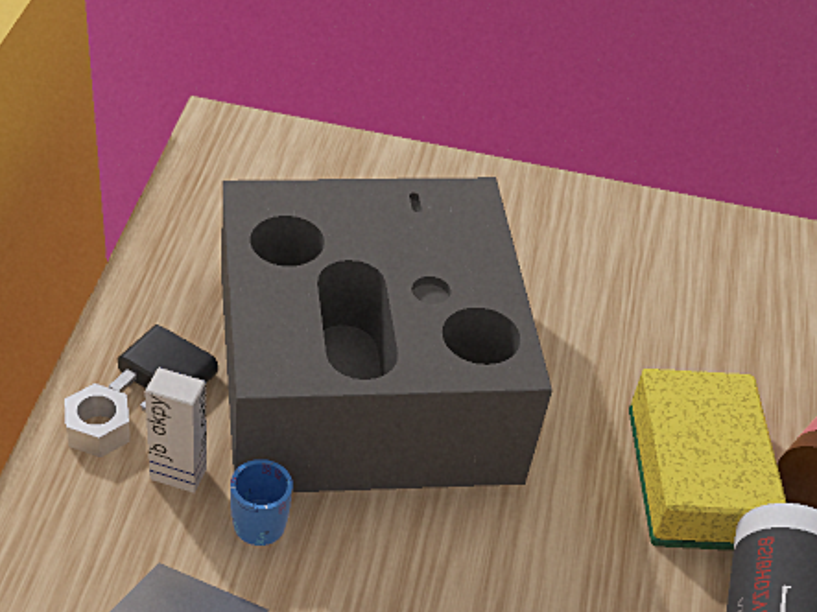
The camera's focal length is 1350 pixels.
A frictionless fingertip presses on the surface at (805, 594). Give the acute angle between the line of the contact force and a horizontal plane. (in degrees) 84
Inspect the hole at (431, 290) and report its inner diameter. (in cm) 2.0
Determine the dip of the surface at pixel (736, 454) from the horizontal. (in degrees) 0
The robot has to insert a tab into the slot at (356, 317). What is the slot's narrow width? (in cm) 3.5
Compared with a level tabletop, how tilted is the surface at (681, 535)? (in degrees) 89
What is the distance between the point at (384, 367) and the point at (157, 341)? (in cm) 12.8
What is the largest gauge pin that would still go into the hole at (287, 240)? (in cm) 3.9
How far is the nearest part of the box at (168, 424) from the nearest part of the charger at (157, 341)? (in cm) 2.5
